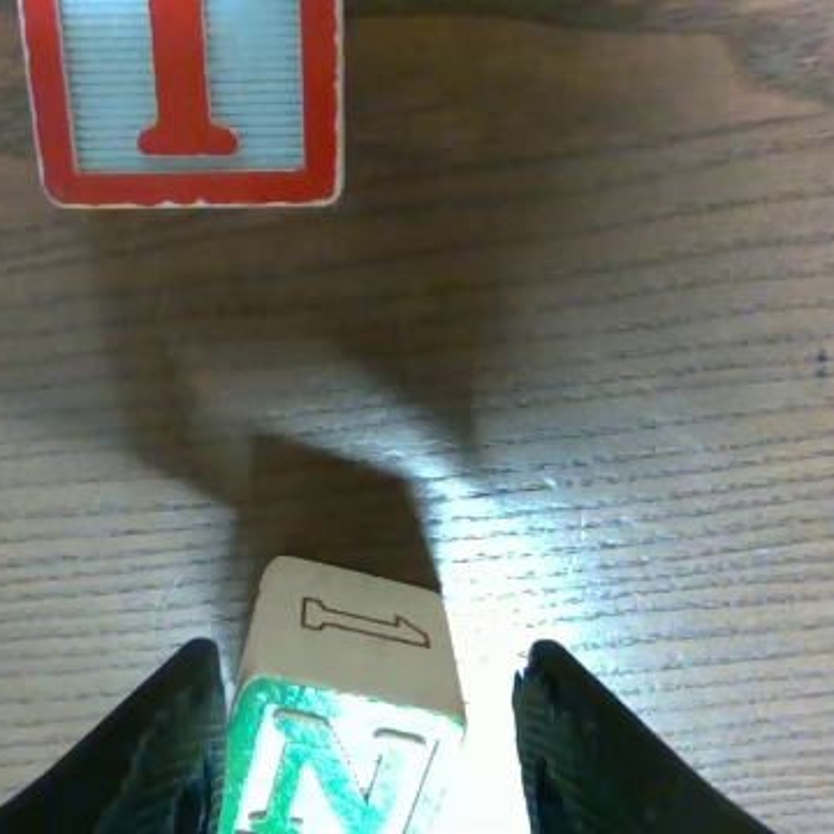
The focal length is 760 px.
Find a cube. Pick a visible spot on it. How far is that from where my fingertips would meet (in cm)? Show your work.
Where the fingertips would meet: pixel (356, 684), depth ≈ 9.5 cm
Cube: pixel (346, 717), depth ≈ 9.1 cm
Ahead = object depth − fingertip depth = 9.1 − 9.5 = -0.4 cm
Right of the fingertips ≈ -0.1 cm
Down from the fingertips ≈ 0.2 cm
Total distance = √(ahead² + right² + down²) = √((-0.4)² + (-0.1)² + 0.2²) = 0.5 cm
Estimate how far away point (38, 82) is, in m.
0.07
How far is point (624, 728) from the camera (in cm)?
7.0
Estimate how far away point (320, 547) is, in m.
0.12
